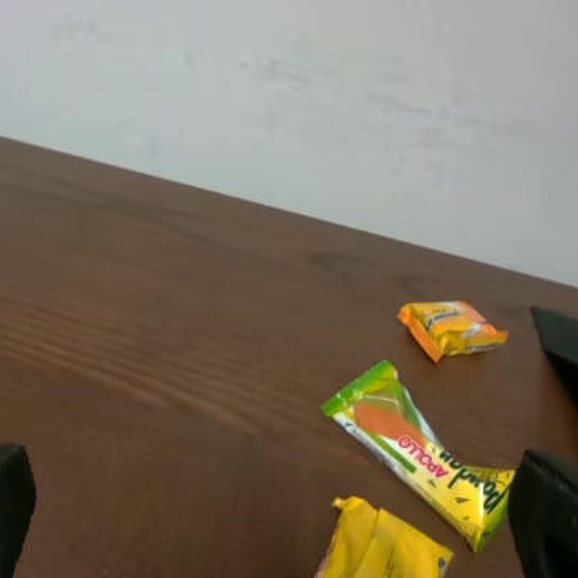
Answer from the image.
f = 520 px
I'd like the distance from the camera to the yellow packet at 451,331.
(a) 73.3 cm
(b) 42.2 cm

(b)

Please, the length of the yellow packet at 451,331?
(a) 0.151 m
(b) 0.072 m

(b)

